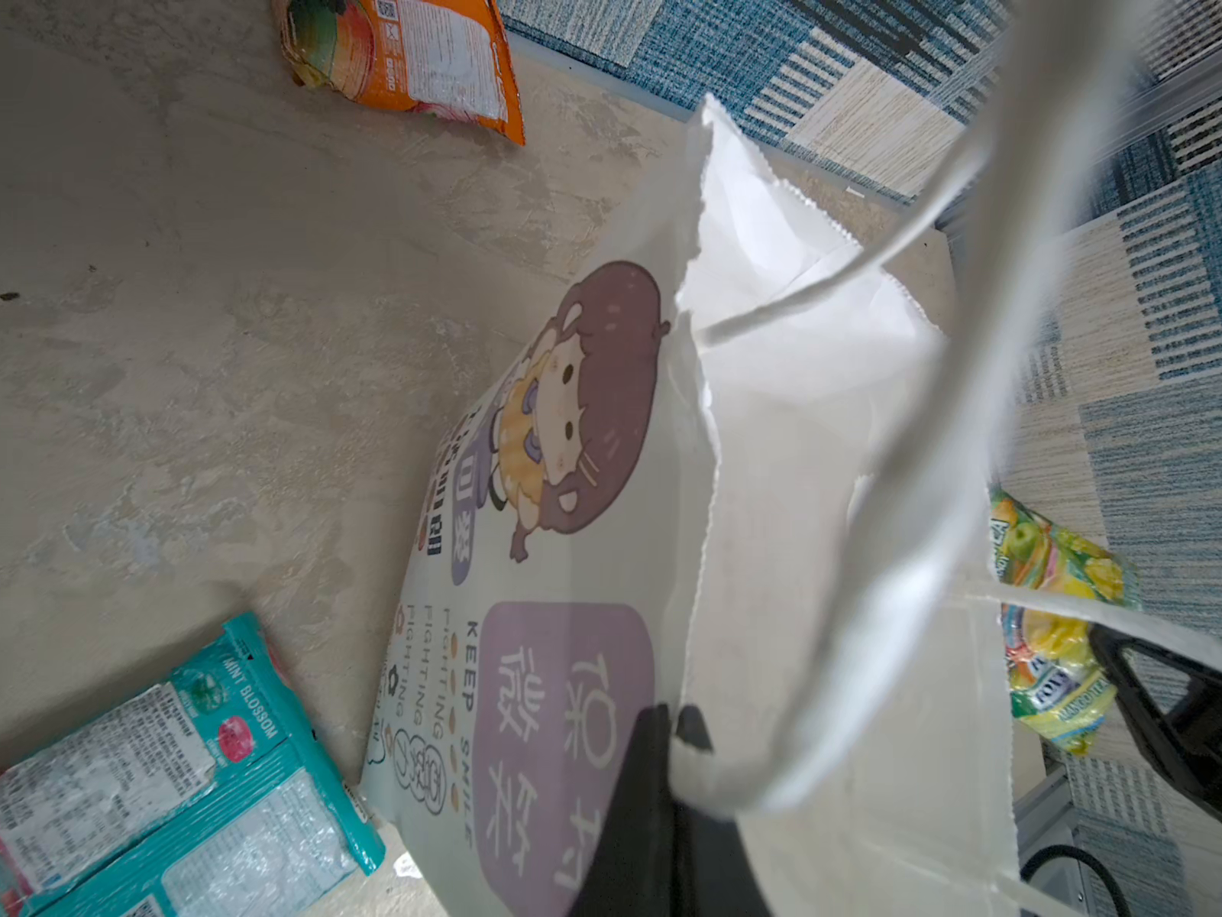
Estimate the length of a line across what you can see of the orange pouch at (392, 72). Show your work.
Real size ≈ 14.1 cm
Edge pixels: (295, 72), (512, 72)
Size in pixels = 512 − 295 = 217 px
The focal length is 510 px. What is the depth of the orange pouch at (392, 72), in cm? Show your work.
Depth = focal length × real size ÷ size in pixels = 510 × 14.1 ÷ 217 = 33.1 cm
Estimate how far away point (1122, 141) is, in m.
0.63
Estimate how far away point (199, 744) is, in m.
0.23
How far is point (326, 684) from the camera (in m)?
0.28
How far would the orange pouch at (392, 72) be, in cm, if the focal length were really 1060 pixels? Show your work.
Depth = focal length × real size ÷ size in pixels = 1060 × 14.1 ÷ 217 = 68.9 cm
